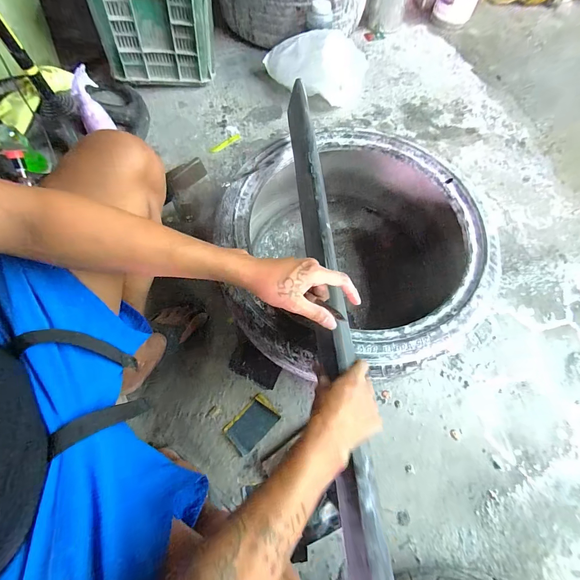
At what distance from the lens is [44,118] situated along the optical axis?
0.90 metres

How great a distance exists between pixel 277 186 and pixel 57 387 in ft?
2.32

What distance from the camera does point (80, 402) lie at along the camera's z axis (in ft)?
1.21

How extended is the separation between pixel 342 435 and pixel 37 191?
408 millimetres

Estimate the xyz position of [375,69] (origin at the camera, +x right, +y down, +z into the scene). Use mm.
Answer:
(322, -834, 1189)

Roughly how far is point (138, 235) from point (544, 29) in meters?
1.88

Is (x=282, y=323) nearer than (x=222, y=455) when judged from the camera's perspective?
Yes

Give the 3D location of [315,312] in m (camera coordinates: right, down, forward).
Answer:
(0.034, 0.030, 0.416)

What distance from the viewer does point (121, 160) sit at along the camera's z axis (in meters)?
0.41

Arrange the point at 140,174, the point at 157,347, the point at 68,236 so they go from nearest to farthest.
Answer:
the point at 68,236
the point at 140,174
the point at 157,347

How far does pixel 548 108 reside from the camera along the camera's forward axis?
1.11 meters

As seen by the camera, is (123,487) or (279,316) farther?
(279,316)

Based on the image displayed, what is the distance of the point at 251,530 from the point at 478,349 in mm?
700

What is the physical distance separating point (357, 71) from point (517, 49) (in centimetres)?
74.2

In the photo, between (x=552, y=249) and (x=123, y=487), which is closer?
(x=123, y=487)

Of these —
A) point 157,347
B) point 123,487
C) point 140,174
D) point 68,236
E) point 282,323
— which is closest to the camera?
point 68,236

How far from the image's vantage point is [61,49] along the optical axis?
1.28 metres

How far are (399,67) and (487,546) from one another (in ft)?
4.83

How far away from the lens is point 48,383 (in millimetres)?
347

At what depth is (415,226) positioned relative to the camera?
84.5cm

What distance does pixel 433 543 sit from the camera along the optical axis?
61.4cm

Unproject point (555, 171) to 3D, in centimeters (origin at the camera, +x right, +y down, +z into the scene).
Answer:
(85.1, -38.0, 100.6)

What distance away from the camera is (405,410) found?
71.4cm
